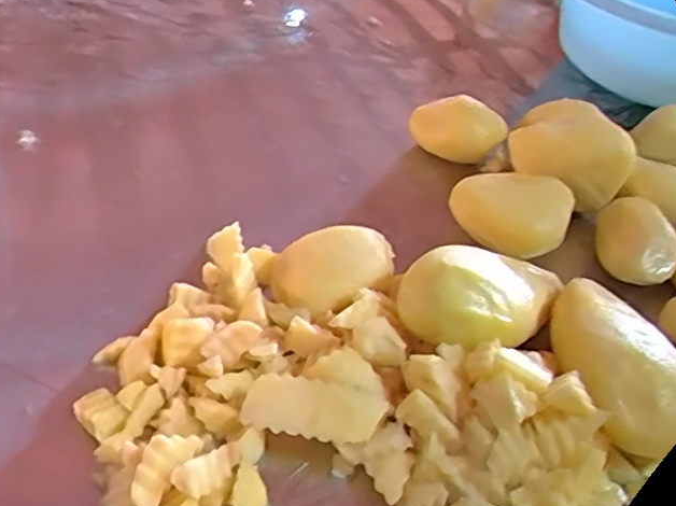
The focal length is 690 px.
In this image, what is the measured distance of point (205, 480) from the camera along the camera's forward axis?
0.31 m

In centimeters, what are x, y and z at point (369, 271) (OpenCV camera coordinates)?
(1.9, 1.1, 40.3)

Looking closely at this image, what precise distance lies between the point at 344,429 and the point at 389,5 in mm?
998

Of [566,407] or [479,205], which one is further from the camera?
[479,205]

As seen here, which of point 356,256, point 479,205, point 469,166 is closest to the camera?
point 356,256

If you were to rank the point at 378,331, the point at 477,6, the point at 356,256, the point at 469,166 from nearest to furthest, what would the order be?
the point at 378,331 < the point at 356,256 < the point at 469,166 < the point at 477,6

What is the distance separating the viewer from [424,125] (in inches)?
21.10

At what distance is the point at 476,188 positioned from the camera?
0.47 meters

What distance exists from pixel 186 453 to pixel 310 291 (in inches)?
4.71

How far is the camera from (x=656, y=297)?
1.501ft

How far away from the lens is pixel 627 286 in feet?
1.49

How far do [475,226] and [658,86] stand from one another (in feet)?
1.13

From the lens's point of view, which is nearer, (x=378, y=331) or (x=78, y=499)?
(x=78, y=499)

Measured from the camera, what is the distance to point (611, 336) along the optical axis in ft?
1.13

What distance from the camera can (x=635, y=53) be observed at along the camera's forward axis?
62.8cm

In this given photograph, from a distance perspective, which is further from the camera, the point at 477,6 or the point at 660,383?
the point at 477,6

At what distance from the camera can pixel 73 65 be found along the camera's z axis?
0.69 meters

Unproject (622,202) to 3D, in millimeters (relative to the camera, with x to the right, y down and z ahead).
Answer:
(195, -34, 475)

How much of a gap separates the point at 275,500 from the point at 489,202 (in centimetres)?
23.6

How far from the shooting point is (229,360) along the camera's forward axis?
364 millimetres

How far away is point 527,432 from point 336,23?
4.118ft

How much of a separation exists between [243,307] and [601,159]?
269mm

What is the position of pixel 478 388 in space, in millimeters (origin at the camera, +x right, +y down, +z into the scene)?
(68, 66, 336)
